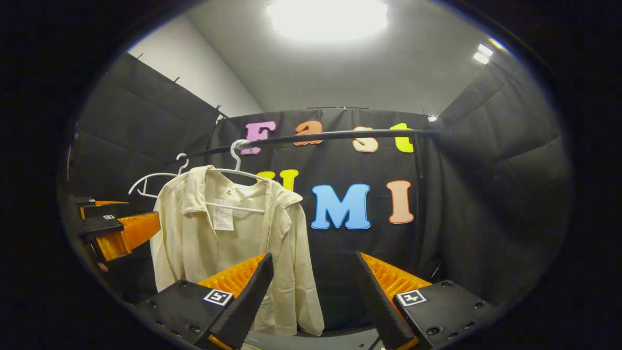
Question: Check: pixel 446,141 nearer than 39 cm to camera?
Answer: no

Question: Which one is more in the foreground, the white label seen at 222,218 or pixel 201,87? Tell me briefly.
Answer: The white label seen at 222,218 is in front.

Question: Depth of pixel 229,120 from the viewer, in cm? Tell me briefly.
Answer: Roughly 132.2 cm from the viewpoint.

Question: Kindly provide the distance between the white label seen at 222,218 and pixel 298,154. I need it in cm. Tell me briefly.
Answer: It comes to 79.9 cm.

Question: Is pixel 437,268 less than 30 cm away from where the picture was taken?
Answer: no

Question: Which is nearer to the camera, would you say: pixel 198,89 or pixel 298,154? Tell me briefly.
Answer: Should be pixel 298,154.

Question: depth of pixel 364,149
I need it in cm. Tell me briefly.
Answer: It's 105.2 cm away.

